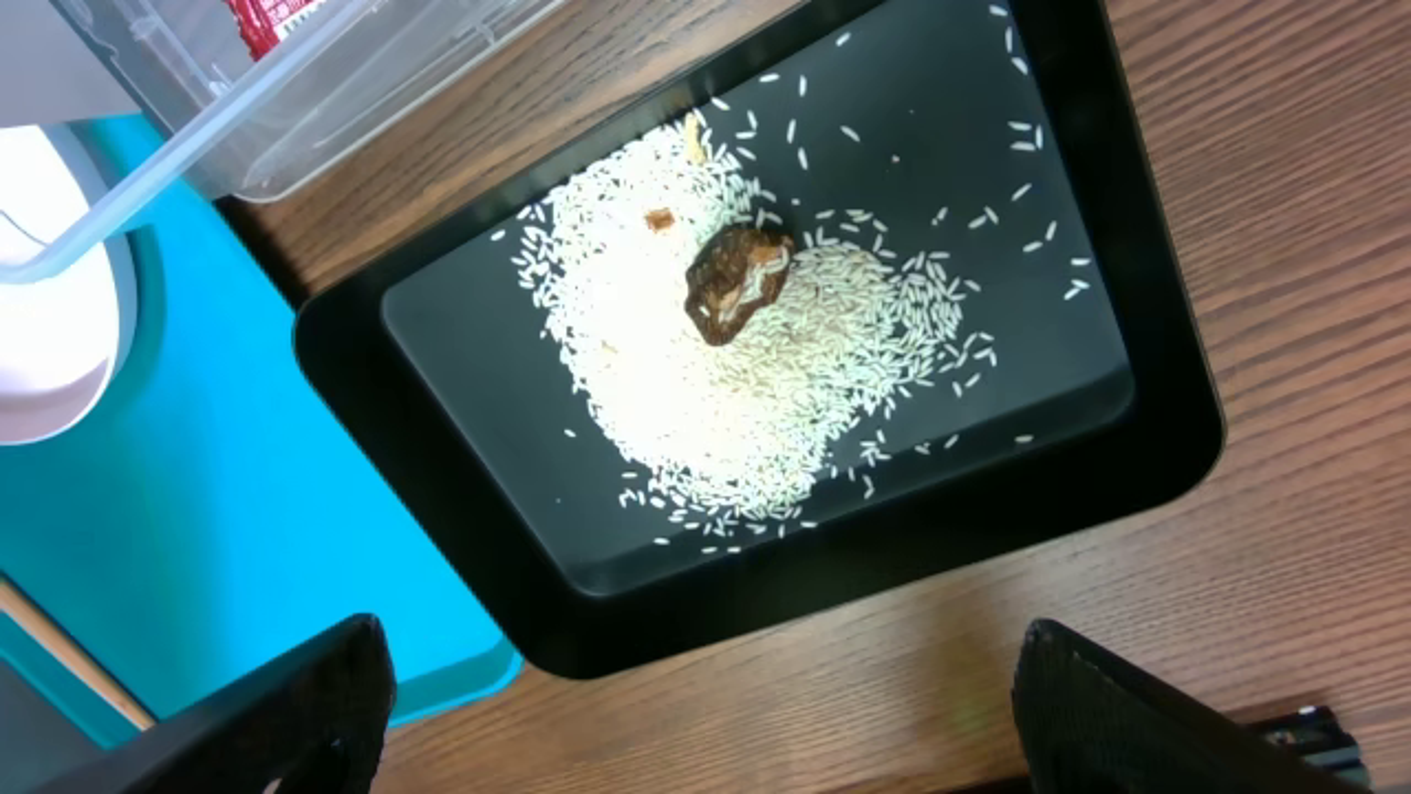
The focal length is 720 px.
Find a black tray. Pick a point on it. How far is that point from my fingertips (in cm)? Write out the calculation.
Where the fingertips would meet: pixel (697, 657), depth ≈ 9.5 cm
Black tray: pixel (419, 331), depth ≈ 28.4 cm
Ahead = object depth − fingertip depth = 28.4 − 9.5 = 18.9 cm
Right of the fingertips ≈ -11.1 cm
Down from the fingertips ≈ -6.0 cm
Straight-line distance = √(ahead² + right² + down²) = √(18.9² + (-11.1)² + (-6.0)²) = 22.7 cm
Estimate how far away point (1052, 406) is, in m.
0.261
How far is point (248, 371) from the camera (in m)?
0.304
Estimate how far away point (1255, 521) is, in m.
0.272
